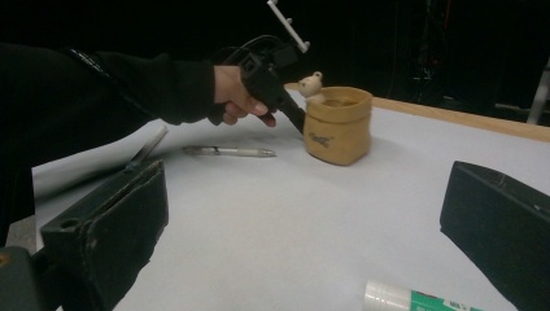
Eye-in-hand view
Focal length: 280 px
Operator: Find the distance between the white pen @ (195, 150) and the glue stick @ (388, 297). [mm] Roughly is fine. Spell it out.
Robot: Three hundred twenty-nine millimetres.
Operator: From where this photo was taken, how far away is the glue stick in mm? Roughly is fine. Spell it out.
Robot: One hundred sixty-six millimetres.
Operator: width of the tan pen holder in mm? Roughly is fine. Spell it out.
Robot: Seventy-five millimetres.
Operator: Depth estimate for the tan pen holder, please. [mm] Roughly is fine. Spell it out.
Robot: Three hundred twenty-two millimetres.
